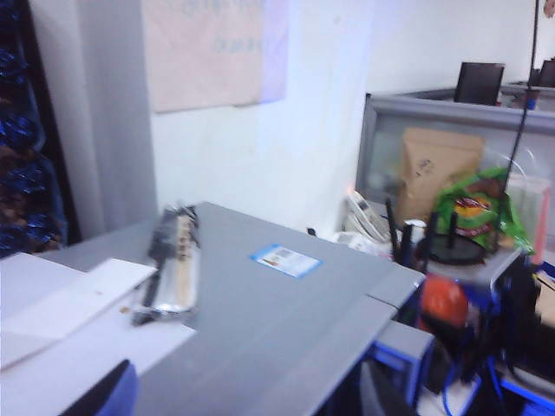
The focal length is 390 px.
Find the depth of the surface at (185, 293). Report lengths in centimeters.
32.6 cm.
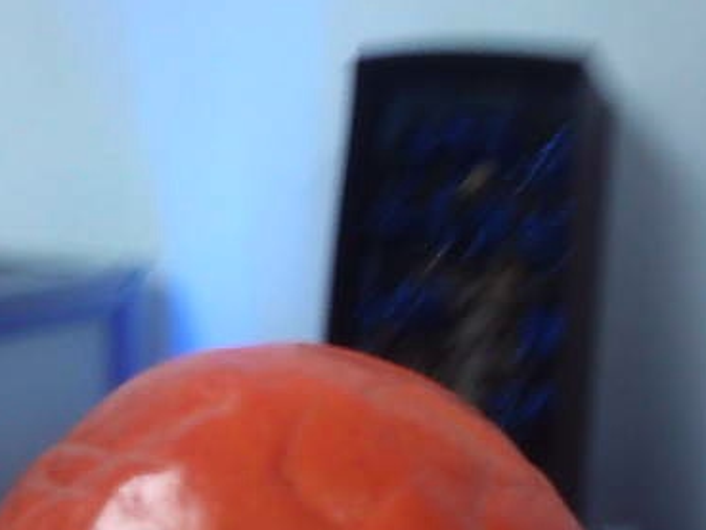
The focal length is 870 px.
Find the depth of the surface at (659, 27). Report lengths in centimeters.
74.3 cm.
